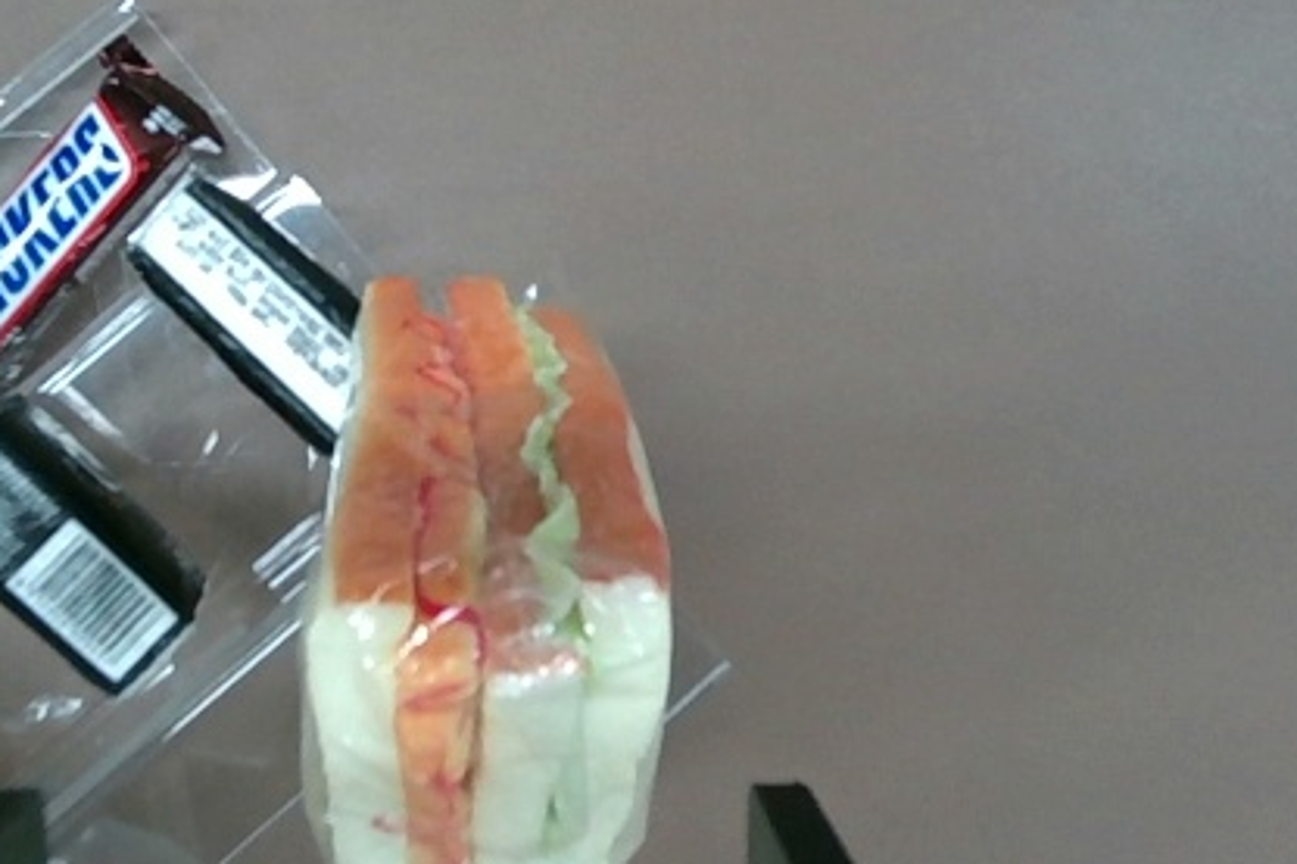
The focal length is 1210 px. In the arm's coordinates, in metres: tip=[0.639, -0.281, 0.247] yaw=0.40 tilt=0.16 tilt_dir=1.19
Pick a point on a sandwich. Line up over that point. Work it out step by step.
Sandwich: at (487, 634)
Spot straight below the gripper: (403, 754)
Offset right in the image ≈ 0.011 m
Offset up in the image ≈ 0.019 m
Image right, in the arm's axes = (cos(yaw), sin(yaw)) = (cos(0.40), sin(0.40)) = (0.921, 0.389)
Image up, in the arm's axes = (-sin(yaw), cos(yaw)) = (-0.389, 0.921)
Move = offset right · image right + offset up · image up = 0.011 · (0.921, 0.389) + 0.019 · (-0.389, 0.921) = (0.003, 0.022) m
Target = tip + move = (0.639, -0.281) + (0.003, 0.022) = (0.642, -0.259) m
Distance to move = √(0.003² + 0.022²) = 0.022 m
Already lined up (within 0.02 m)? 0.022 ≥ 0.02, so no
